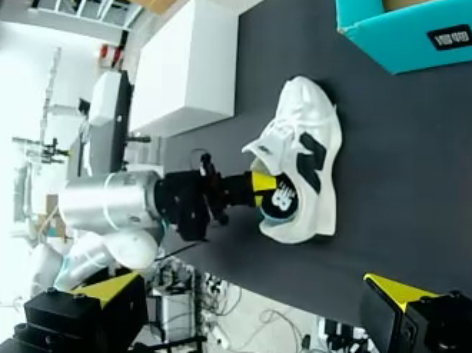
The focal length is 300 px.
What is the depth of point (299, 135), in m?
0.472
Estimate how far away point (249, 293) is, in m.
1.761
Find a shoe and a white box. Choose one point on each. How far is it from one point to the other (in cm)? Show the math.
Shoe: at (299, 143), depth ≈ 46.7 cm
White box: at (188, 63), depth ≈ 64.5 cm
Difference across the image ≈ 30.0 cm
Depth difference = 64.5 − 46.7 = 17.8 cm
Distance = √(difference across the image² + depth difference²) = √(30.0² + 17.8²) = 34.9 cm
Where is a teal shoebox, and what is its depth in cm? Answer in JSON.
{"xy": [401, 35], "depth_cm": 30.8}
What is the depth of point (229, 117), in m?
0.743
